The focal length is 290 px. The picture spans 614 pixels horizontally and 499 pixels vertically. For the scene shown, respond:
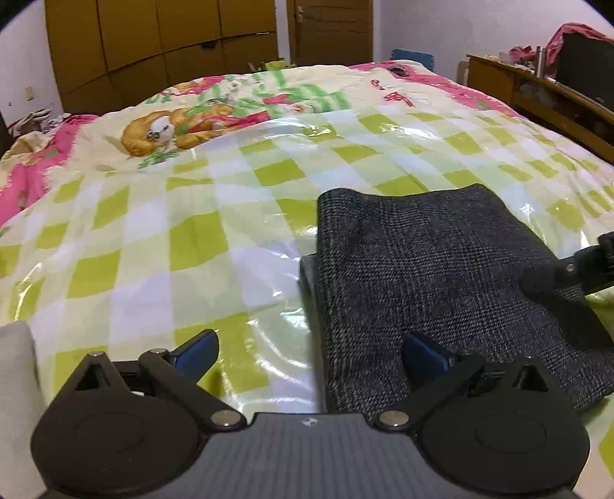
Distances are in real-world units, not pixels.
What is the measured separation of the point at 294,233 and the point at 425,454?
206 mm

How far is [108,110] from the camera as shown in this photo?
1.443m

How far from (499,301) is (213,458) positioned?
17.6cm

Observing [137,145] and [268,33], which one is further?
[268,33]

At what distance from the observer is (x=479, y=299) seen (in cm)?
15.3

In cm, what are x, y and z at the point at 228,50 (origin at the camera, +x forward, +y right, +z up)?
(153.8, -58.1, 153.2)

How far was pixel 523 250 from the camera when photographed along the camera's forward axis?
17.8 cm

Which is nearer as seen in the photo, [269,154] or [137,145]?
[269,154]

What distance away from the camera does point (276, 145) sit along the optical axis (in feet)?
1.353

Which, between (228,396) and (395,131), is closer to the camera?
(228,396)

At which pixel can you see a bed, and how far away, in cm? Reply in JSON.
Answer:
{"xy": [230, 215], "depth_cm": 25.4}

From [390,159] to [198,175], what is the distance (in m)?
0.258

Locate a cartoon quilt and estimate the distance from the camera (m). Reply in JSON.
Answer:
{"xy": [200, 127], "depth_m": 0.489}

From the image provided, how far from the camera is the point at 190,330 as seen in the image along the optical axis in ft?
0.597

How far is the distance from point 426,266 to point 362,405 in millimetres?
92

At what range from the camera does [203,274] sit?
21.3 centimetres

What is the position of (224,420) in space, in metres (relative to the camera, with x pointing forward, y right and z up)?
(0.059, -0.020, -0.036)

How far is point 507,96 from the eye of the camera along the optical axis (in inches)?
40.59

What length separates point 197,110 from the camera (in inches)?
20.61

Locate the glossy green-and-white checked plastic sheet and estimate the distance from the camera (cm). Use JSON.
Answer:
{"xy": [161, 246], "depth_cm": 23.6}
